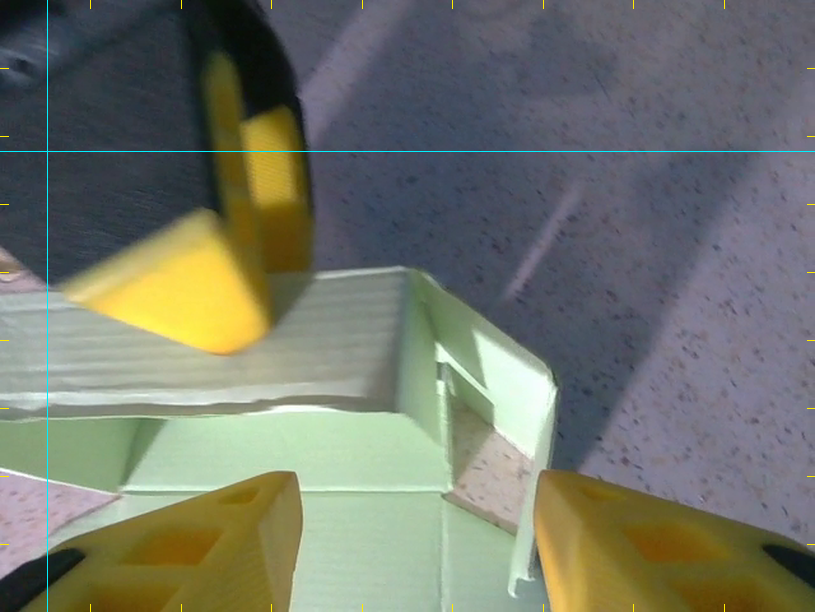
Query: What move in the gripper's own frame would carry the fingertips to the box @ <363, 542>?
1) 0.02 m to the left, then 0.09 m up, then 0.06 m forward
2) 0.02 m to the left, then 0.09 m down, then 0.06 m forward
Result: 2)
